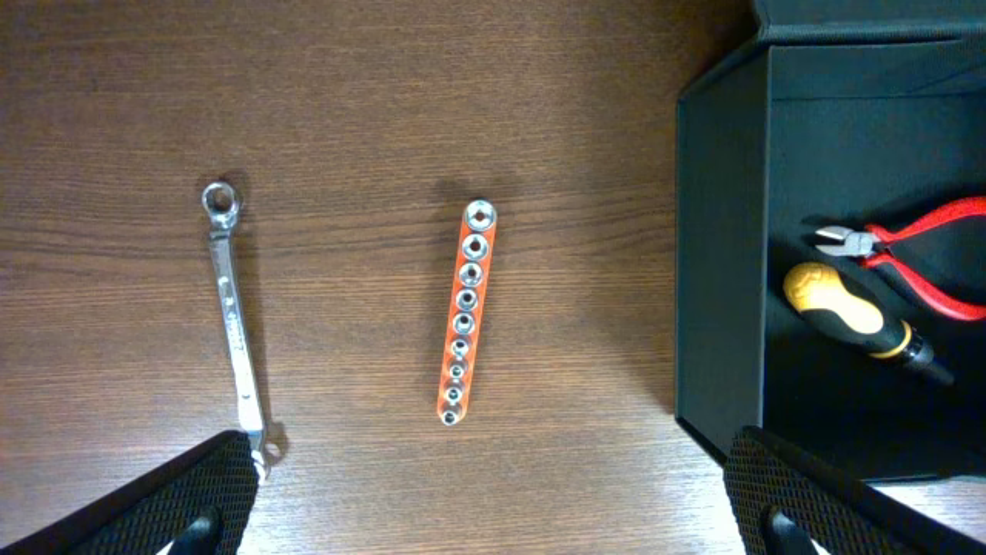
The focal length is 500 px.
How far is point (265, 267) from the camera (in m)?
0.274
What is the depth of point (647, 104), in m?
0.270
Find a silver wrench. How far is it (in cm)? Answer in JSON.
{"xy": [221, 199], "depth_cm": 27.1}
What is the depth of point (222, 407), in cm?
28.1
